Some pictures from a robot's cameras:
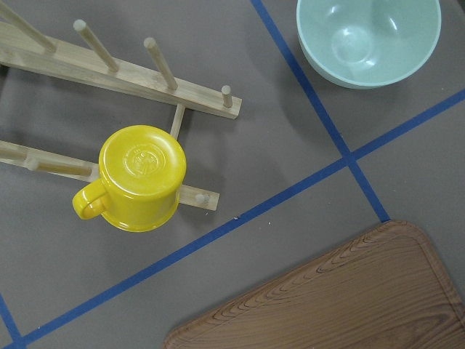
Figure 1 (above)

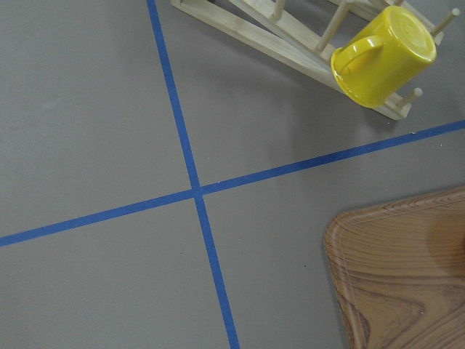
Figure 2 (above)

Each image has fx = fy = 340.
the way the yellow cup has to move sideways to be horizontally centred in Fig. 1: right.
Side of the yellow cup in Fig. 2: right.
